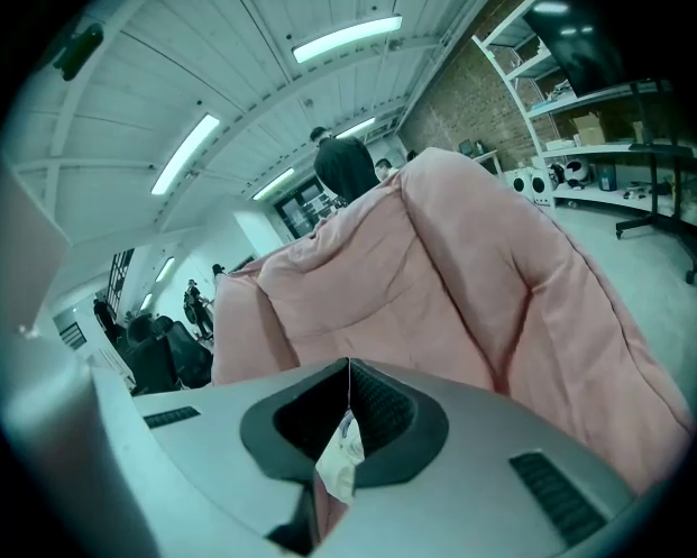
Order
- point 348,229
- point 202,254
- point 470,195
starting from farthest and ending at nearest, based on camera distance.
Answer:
point 202,254, point 348,229, point 470,195

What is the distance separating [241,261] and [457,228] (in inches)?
165.89

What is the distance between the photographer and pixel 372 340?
12.39 inches

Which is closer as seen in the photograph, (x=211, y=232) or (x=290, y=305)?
(x=290, y=305)

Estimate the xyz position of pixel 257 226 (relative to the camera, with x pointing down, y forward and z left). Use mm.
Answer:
(-1322, 3867, 2286)

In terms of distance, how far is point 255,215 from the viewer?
3.95 m

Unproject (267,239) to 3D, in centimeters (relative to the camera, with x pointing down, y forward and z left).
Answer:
(-99.3, 400.5, 204.9)

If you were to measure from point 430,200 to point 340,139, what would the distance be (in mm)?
1453

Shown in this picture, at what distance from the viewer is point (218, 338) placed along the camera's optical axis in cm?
30.2

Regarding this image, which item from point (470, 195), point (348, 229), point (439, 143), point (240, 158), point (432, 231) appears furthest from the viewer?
point (439, 143)

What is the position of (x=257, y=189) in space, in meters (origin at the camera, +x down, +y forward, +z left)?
(-2.247, 3.663, 2.284)

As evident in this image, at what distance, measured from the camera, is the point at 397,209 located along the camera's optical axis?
0.31 meters

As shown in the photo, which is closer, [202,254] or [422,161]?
[422,161]

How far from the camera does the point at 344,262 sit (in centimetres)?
31.6

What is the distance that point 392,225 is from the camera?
0.30m

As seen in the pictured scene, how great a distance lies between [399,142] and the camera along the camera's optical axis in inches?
158.65

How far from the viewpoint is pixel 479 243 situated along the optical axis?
0.20 metres

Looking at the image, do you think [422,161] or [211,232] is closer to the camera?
[422,161]

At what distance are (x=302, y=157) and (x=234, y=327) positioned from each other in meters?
4.42

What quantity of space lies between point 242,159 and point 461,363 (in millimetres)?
3962

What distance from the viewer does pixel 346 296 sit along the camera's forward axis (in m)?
0.32

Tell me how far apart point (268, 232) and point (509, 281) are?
4779 millimetres

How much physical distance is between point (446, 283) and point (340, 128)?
15.005 feet
